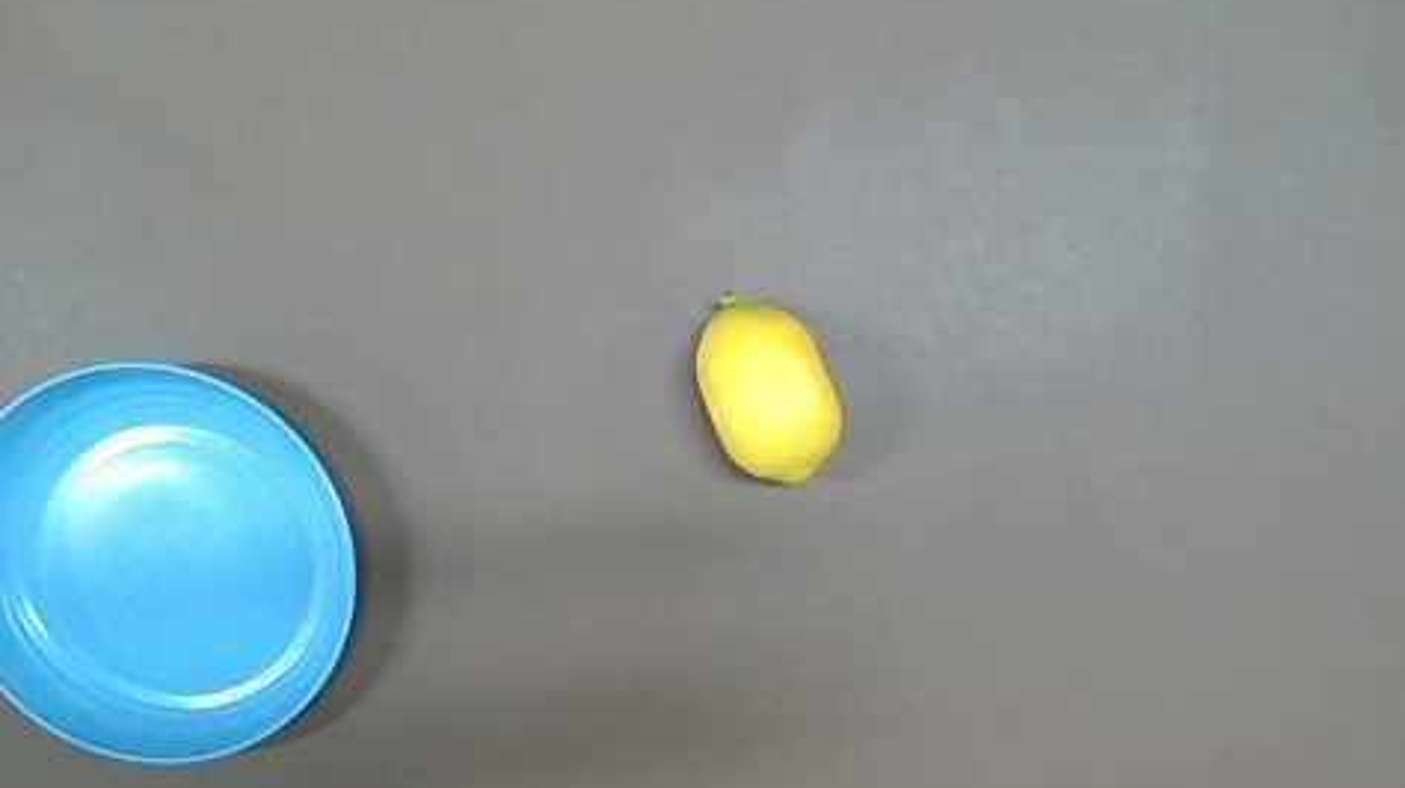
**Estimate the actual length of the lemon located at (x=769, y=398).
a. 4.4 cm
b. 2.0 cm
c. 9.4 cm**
c

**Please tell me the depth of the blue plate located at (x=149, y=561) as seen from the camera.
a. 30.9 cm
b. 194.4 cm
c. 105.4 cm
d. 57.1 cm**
d

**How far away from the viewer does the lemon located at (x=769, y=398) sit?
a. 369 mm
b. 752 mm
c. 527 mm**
c

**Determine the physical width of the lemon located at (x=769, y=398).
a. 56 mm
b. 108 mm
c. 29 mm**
a

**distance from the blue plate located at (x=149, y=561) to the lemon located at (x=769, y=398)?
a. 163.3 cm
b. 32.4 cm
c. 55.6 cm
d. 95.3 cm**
b

